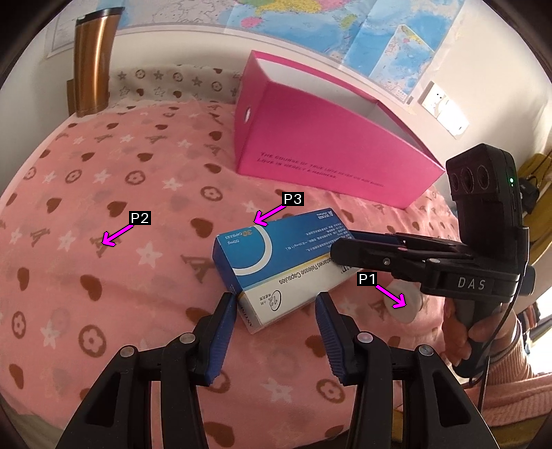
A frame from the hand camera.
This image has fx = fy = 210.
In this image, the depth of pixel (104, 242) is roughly 11.9 cm.
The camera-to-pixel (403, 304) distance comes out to 15.8 cm.
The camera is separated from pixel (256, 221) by 18.4 cm.
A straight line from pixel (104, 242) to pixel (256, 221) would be 13.0 cm long.
